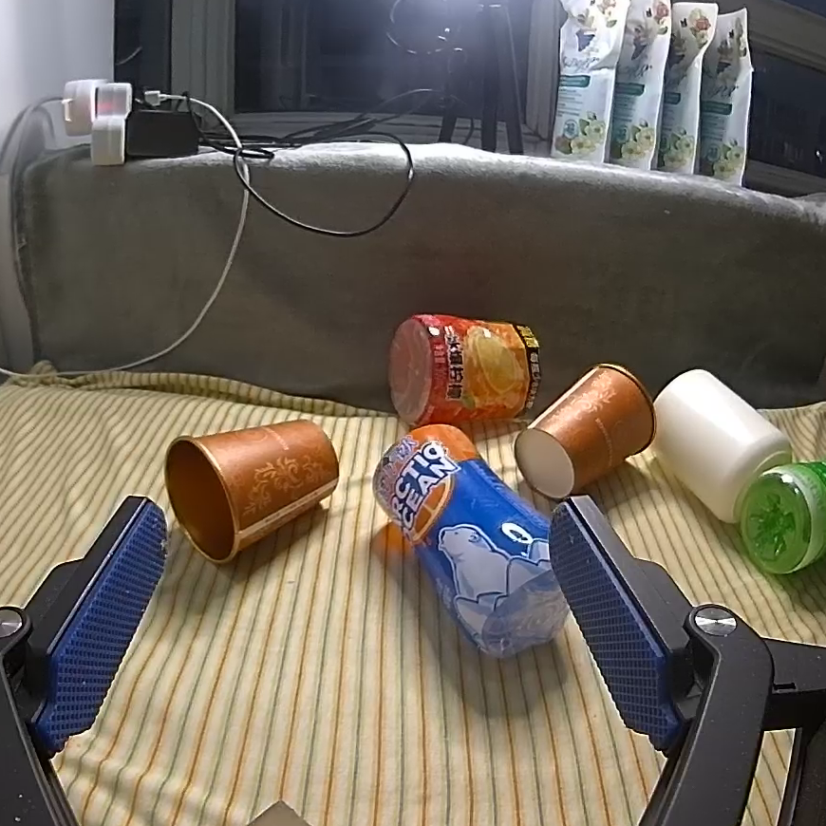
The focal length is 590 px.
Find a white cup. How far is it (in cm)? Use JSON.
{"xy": [722, 442], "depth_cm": 31.7}
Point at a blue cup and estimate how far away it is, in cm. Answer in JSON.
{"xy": [470, 539], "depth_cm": 25.0}
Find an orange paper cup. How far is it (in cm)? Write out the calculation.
Location: (252, 487)
Endpoints: (245, 428), (262, 538)
Apparent span = sqrt((262 - 245)^2 + (538 - 428)^2) = 111 px
Real span ≈ 6.0 cm
Depth = focal length * real span / apparent span = 590 * 6.0 / 111 = 31.9 cm
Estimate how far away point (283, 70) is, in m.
1.165
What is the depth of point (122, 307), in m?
0.500
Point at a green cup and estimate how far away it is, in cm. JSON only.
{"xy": [816, 509], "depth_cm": 24.6}
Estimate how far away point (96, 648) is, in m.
0.078
